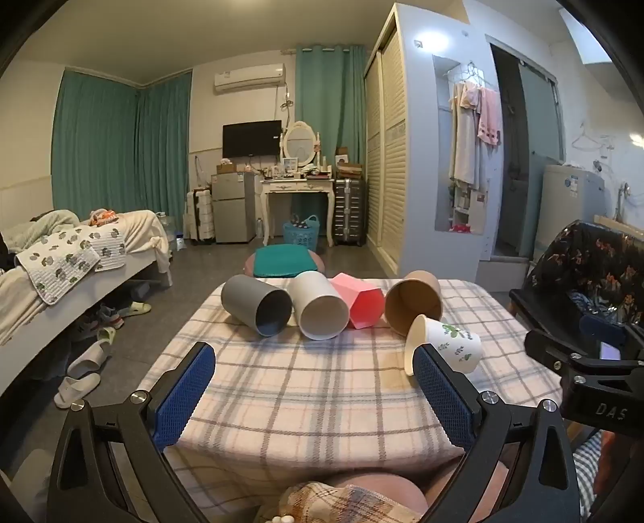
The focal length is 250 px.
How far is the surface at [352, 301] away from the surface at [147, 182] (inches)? Around 150.8 inches.
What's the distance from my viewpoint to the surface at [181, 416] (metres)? The surface at [181, 416] sits about 0.070 metres away.
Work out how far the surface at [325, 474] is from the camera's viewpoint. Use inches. It's about 6.9 inches away.
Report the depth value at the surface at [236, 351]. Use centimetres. It's 31.5 centimetres away.
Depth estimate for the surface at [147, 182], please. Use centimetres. Its depth is about 288.2 centimetres.
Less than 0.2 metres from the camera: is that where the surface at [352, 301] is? No
